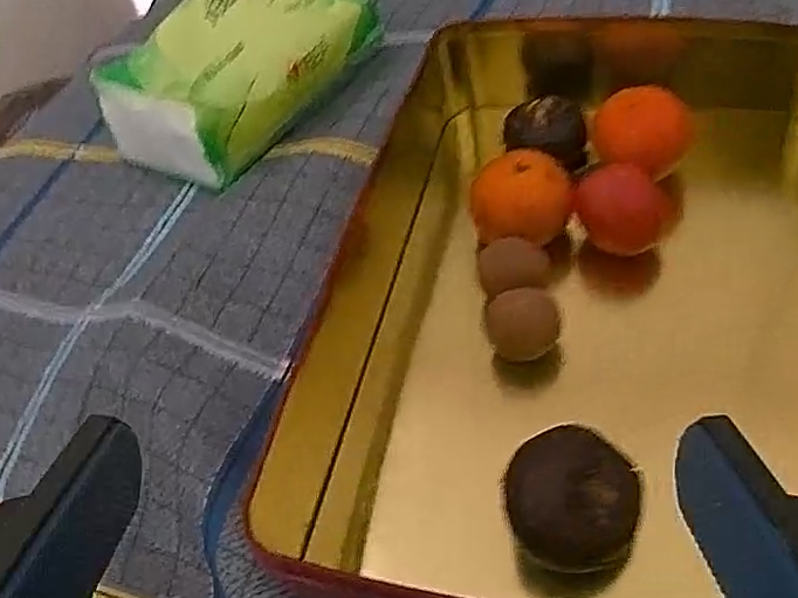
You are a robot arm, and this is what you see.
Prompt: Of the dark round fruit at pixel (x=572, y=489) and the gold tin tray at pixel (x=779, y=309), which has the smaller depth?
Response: dark round fruit

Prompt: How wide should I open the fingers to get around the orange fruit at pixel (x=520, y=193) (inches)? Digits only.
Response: 1.5

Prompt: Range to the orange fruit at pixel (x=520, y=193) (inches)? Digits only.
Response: 10.0

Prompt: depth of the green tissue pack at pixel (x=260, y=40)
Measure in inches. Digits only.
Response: 13.2

